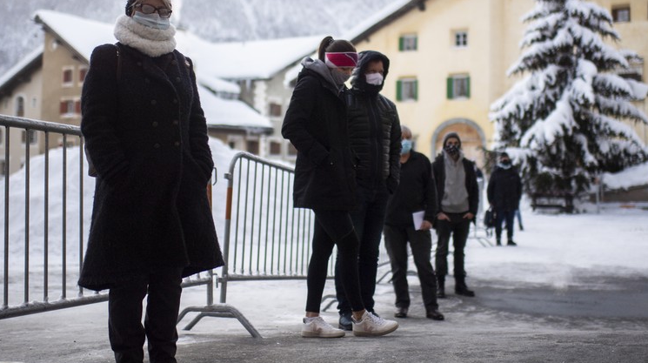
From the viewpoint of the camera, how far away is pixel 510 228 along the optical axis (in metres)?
15.9

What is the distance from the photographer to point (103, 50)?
3.60 m

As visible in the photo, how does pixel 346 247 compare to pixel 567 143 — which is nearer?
pixel 346 247

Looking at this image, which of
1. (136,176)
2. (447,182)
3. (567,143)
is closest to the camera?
(136,176)

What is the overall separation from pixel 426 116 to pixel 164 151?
3580 centimetres

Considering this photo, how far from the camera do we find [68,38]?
149 feet

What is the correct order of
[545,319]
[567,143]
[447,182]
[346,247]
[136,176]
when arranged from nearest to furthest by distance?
1. [136,176]
2. [346,247]
3. [545,319]
4. [447,182]
5. [567,143]

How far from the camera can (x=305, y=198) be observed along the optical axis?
5.11 m

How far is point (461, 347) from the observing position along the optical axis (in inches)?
178

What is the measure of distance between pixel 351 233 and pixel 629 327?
2758 mm

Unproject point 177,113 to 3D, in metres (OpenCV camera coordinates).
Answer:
(-0.65, -0.30, 3.68)

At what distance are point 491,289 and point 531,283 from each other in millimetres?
771

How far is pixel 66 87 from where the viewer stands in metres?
47.7

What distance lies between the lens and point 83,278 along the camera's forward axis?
355cm

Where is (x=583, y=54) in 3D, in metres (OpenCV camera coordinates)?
(7.93, -3.89, 25.74)

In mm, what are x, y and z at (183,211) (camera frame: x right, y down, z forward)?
(-623, 136, 3721)

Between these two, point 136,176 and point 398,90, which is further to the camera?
point 398,90

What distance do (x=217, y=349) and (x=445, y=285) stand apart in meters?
5.71

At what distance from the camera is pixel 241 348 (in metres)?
4.61

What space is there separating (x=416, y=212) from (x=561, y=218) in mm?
16916

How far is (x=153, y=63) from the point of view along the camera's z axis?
145 inches

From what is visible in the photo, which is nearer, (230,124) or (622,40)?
(622,40)

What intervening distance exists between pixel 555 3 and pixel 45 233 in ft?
77.8
